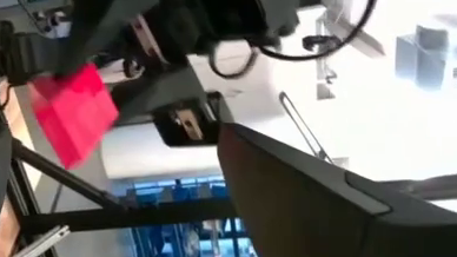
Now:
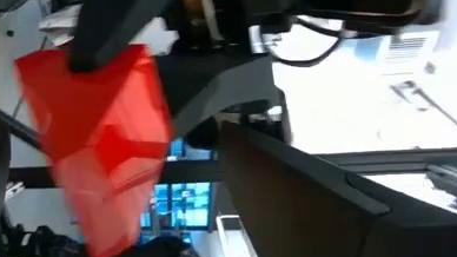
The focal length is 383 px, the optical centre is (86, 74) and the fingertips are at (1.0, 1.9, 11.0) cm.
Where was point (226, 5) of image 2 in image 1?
[165, 40]
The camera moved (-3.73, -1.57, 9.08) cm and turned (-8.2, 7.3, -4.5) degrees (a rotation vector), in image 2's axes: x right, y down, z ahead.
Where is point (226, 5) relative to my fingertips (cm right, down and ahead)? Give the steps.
Match in image 1: (165, 40)
Lens distortion: small
Without the rotation = (165, 40) rotated by (8.2, -7.3, 4.5) degrees = (121, -11)
Parallax in x = 121 - 226 = -105 px
Pixels from centre = 121 - 86 = 35 px
Depth = (focal length * move right - pixels from centre * move ahead) / parallax = (383 * (-3.73) - 35 * 9.08) / (-105) = (-1428.59 - 317.8) / (-105) = -1746.39 / (-105) = 16.6 cm
Right of the camera = (x - centre x) * depth / focal length = (226 - 86) * 16.6 / 383 = 6.1 cm
Down from the camera = (y - centre y) * depth / focal length = (5 - 74) * 16.6 / 383 = -3.0 cm
Offset = (right, down, depth) - fingertips = (6.1, -3.0, 16.6) - (1.0, 1.9, 11.0) = (5.1, -4.9, 5.6) cm
Would closing now pinch that exact spot? no
